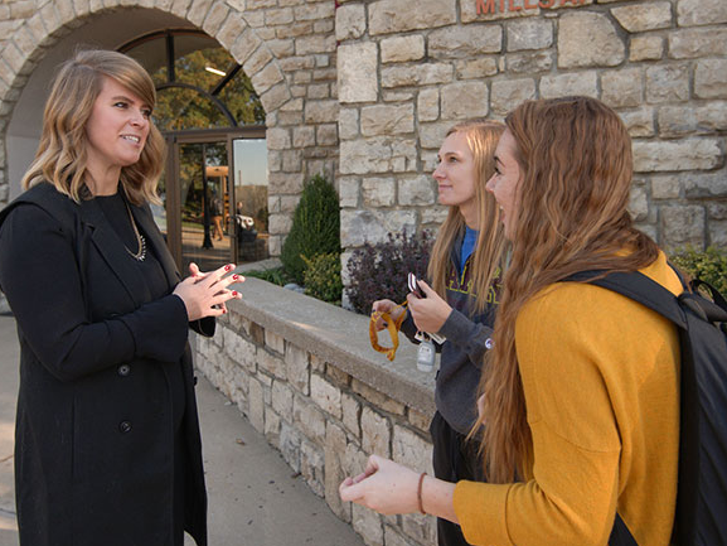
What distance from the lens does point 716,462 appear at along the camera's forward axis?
3.61ft

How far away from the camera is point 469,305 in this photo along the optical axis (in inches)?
84.4

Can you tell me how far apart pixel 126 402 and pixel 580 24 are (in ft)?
13.5

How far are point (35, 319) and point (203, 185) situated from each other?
30.9 feet

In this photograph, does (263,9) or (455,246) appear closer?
(455,246)

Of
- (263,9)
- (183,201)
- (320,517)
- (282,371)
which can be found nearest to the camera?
(320,517)

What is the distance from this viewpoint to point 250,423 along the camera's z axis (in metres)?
5.08

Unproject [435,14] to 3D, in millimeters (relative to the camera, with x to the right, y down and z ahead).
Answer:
(525, -1903, 4892)

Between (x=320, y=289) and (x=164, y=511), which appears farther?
(x=320, y=289)

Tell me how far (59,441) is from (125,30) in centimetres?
1052

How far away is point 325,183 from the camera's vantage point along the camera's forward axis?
24.7 ft

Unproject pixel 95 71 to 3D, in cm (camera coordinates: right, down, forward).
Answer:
(-76, -57, 186)

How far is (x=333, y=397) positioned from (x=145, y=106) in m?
2.09

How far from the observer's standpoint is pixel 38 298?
5.42ft

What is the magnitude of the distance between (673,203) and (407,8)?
7.64ft

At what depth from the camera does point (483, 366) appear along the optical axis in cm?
188

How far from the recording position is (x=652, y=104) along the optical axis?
4598mm

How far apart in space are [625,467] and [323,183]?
6.49m

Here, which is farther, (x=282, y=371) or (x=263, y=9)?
(x=263, y=9)

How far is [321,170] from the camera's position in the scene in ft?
26.9

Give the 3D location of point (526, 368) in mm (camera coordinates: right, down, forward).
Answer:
(279, 163, 1194)

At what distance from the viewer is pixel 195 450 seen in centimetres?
209

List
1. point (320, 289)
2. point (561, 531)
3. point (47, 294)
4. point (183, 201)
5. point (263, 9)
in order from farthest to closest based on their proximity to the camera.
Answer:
point (183, 201) > point (263, 9) > point (320, 289) > point (47, 294) > point (561, 531)
